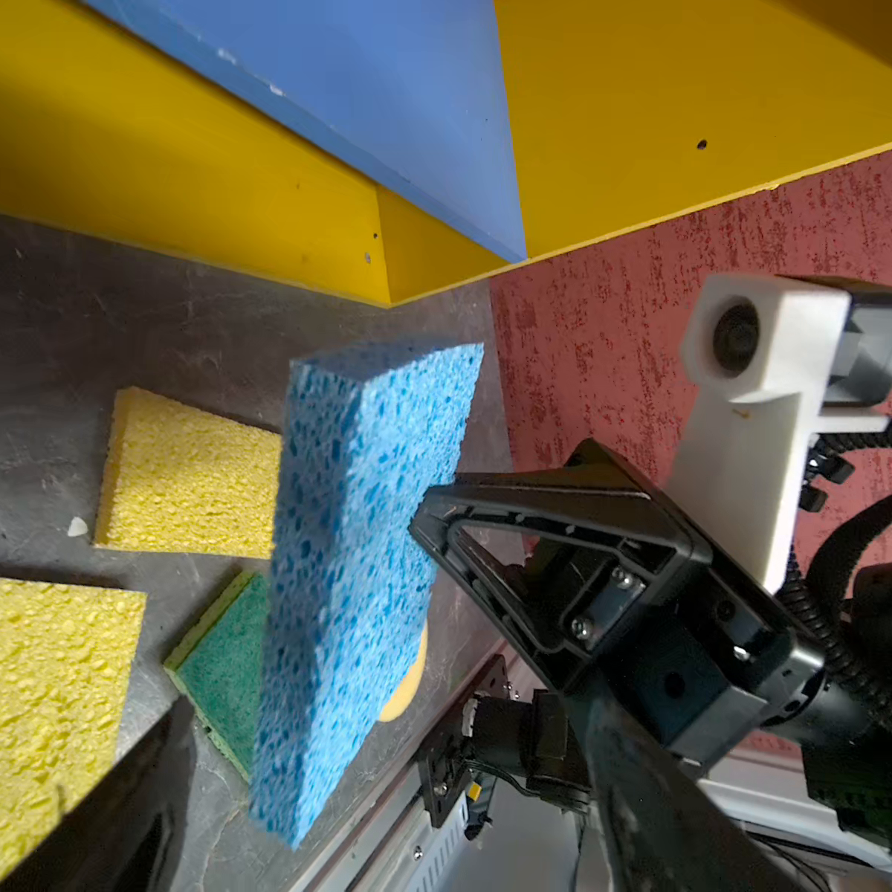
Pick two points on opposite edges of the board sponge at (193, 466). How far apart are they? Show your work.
Real size ≈ 7.4 cm
Edge pixels: (181, 551), (201, 410)
Size in pixels = √((201 - 181)² + (551 - 410)²) = 142 px
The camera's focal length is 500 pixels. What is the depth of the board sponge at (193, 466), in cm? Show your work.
Depth = focal length × real size / size in pixels = 500 × 7.4 / 142 = 26.1 cm
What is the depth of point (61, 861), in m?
0.061
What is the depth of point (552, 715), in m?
0.450
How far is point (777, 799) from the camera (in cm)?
37.2
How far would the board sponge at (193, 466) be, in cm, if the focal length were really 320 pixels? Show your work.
Depth = focal length × real size / size in pixels = 320 × 7.4 / 142 = 16.7 cm
